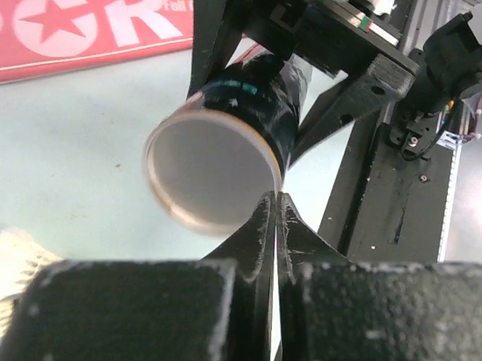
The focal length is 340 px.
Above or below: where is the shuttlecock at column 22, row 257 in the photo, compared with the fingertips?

below

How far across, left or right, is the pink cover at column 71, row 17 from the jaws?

left by 10.4 inches

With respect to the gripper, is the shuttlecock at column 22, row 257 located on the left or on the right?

left

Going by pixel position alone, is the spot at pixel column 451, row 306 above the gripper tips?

no

